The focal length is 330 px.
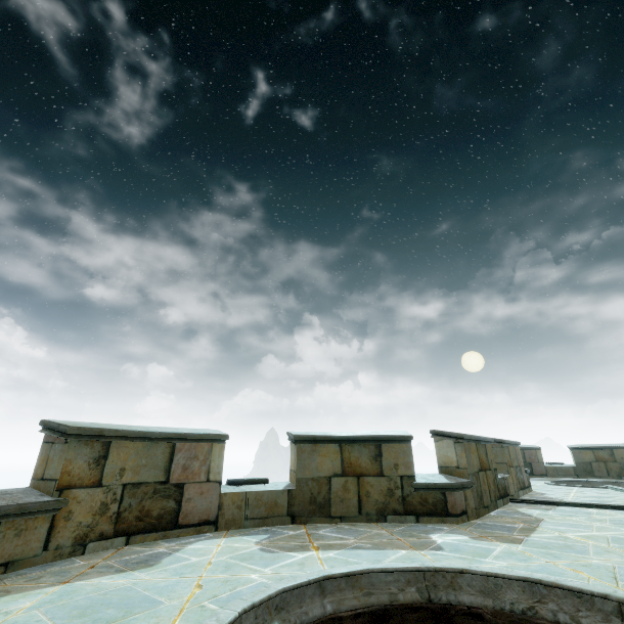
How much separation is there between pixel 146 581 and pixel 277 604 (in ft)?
4.42

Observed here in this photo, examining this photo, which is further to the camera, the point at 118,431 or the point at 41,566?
the point at 118,431

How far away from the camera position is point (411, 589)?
3.13 m

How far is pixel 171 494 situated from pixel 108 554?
102 cm

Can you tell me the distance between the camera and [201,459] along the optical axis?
525cm

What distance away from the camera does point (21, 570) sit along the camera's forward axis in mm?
3359

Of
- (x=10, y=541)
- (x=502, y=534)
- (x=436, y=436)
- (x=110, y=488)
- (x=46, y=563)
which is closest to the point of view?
(x=10, y=541)

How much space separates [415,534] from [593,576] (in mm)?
2198

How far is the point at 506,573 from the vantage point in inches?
120

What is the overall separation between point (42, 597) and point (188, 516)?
92.0 inches

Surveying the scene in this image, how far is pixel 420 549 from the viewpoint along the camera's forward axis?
4.05 m

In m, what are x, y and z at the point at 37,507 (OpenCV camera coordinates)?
(-3.01, 2.18, 3.53)

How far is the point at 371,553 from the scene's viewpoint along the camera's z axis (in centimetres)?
389

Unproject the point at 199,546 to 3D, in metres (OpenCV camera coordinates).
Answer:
(-1.46, 3.10, 4.22)

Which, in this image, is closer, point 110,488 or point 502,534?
point 110,488

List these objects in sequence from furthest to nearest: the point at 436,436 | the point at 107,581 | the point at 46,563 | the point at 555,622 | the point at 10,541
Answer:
the point at 436,436, the point at 46,563, the point at 10,541, the point at 107,581, the point at 555,622

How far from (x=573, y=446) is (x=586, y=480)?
2959 mm

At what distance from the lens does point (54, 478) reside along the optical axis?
3.87m

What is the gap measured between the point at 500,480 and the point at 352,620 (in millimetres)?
6644

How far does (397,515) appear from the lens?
18.7 feet

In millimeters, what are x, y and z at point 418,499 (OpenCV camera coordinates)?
(1882, 3363, 5752)

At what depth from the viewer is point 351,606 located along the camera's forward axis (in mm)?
2919

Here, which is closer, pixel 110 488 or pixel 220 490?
pixel 110 488
